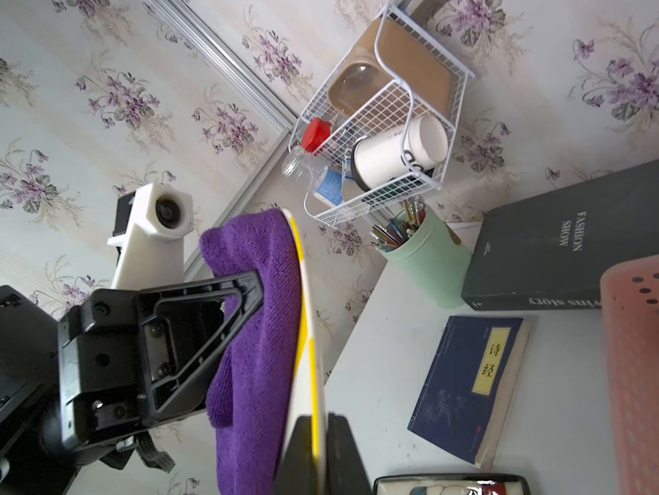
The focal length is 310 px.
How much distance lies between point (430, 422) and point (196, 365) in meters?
0.41

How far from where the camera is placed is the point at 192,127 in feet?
2.23

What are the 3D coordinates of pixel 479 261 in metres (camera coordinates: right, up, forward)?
(0.244, -0.022, 0.528)

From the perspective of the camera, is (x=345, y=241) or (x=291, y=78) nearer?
(x=291, y=78)

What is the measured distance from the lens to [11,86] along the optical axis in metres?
0.54

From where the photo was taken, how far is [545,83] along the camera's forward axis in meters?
0.45

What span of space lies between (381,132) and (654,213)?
1.068 feet

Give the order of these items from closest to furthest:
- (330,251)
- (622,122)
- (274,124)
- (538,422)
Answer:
(538,422)
(622,122)
(274,124)
(330,251)

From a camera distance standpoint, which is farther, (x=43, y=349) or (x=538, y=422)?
(x=538, y=422)

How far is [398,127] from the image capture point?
0.44 meters

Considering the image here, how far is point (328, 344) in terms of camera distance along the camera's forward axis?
2.623 ft

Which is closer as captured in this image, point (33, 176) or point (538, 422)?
point (538, 422)

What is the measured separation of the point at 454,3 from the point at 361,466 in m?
0.53

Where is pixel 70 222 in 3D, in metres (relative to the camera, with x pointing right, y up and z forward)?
(-0.482, 0.043, 0.565)

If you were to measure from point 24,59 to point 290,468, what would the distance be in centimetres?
80.7

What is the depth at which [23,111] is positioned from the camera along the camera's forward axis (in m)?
0.54

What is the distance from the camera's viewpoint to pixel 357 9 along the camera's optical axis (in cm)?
50.2

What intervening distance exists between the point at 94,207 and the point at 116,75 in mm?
253

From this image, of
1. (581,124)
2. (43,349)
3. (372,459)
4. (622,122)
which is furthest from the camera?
(372,459)

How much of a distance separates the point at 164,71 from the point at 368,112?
0.48 metres

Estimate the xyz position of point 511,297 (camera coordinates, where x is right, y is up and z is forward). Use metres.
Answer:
(0.254, -0.065, 0.453)

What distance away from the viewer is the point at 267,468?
0.12 meters

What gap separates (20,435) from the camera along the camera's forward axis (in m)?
0.19
